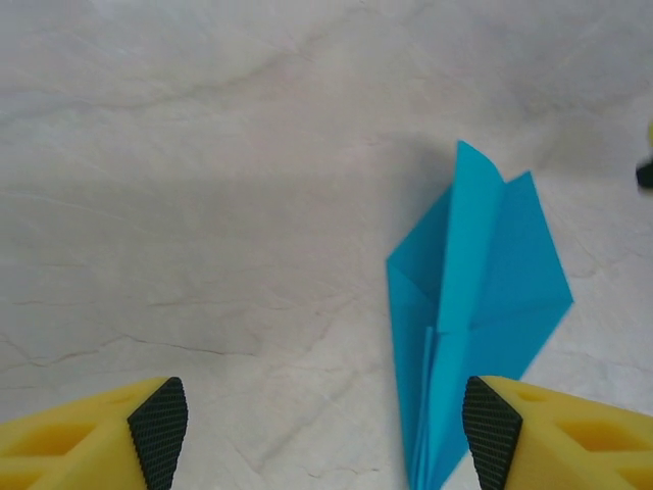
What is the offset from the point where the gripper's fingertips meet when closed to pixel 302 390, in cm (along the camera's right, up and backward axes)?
(-1.0, -3.6, -10.4)

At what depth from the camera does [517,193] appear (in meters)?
0.252

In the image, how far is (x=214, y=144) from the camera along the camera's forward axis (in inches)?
8.55

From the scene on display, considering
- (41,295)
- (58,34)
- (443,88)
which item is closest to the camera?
(41,295)

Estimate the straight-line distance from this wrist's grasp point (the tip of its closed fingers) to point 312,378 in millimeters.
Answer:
111

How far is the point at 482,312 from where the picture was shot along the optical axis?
22.5cm

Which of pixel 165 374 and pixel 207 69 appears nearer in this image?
pixel 165 374

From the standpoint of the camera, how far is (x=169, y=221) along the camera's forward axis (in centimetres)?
19.9

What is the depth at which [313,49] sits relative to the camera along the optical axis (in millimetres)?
253

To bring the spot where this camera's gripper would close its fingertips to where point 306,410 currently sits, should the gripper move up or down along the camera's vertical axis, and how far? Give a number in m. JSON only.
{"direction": "down", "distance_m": 0.045}

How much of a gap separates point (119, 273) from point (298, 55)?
0.544 ft

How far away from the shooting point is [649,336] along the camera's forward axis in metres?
0.272

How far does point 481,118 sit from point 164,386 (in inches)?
10.67

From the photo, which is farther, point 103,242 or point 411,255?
point 411,255

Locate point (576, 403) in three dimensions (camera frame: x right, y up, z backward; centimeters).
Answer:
(4.7, -2.9, -7.3)

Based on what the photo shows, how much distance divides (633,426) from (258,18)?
26.5cm

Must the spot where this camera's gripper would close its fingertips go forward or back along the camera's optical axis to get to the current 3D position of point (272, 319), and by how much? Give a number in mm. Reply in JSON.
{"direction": "forward", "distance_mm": 109}

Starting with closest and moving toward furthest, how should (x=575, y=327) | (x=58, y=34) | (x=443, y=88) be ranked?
1. (x=58, y=34)
2. (x=575, y=327)
3. (x=443, y=88)

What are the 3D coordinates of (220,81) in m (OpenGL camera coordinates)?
(-0.057, 0.095, -0.228)

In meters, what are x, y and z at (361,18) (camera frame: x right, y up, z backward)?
(0.028, 0.155, -0.272)

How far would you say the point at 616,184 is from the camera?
30.2cm

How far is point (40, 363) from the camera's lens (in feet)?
0.552

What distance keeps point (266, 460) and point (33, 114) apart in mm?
200

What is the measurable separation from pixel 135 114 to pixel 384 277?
159 millimetres

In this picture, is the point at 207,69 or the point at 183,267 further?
the point at 207,69

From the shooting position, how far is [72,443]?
6.9 cm

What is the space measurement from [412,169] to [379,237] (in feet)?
0.172
